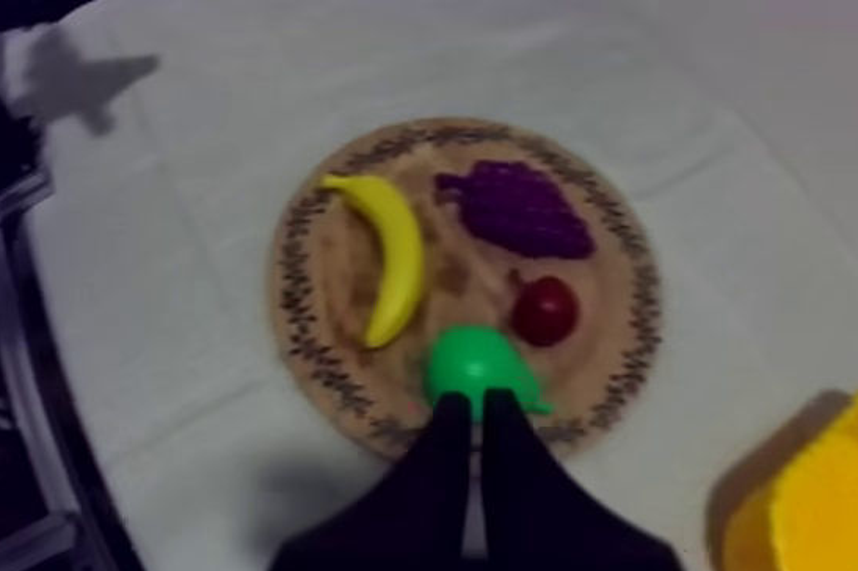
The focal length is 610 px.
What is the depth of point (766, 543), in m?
0.331
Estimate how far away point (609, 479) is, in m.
0.420
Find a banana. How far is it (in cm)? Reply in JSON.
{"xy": [375, 196], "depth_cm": 44.6}
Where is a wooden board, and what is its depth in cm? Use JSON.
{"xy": [359, 381], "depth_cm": 40.9}
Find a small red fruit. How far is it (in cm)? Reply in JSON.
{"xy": [546, 301], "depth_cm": 42.2}
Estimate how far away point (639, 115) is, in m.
0.574
